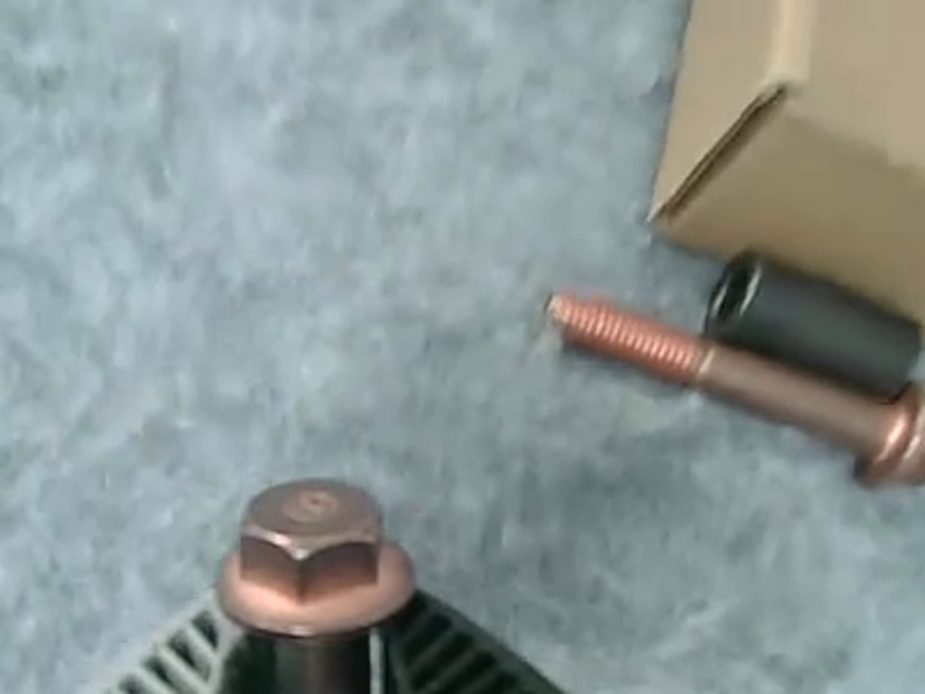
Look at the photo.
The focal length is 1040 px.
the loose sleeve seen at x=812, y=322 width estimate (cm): 1.6
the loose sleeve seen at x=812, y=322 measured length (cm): 3.7
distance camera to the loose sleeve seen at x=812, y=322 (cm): 18.2
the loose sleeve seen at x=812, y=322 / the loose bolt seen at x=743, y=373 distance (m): 0.014
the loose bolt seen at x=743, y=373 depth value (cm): 18.6
